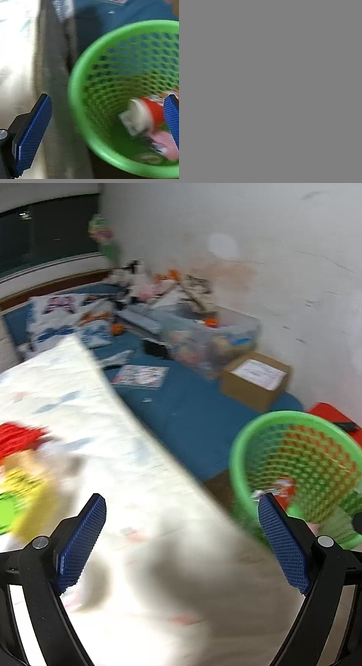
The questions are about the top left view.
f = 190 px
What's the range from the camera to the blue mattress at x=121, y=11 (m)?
Along the camera's viewing axis, the blue mattress at x=121, y=11 is 0.795m out.

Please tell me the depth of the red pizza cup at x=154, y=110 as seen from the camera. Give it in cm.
Measured from the camera, the red pizza cup at x=154, y=110 is 35.5cm away.

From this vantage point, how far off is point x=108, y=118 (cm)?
Point x=108, y=118 is at a depth of 40.3cm.

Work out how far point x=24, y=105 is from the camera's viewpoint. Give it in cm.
From where the picture was taken, point x=24, y=105 is about 21.9cm away.

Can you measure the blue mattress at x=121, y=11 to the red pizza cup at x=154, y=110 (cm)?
The distance separating the blue mattress at x=121, y=11 and the red pizza cup at x=154, y=110 is roughly 59.9cm.

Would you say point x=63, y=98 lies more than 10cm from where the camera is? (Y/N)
Y

